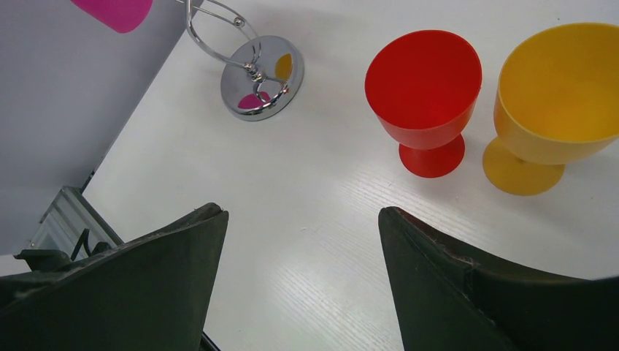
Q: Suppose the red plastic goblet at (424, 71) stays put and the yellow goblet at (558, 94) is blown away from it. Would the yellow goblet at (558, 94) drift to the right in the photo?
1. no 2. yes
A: 2
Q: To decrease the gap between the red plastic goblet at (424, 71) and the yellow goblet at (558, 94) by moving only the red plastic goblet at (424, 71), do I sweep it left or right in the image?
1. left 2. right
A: 2
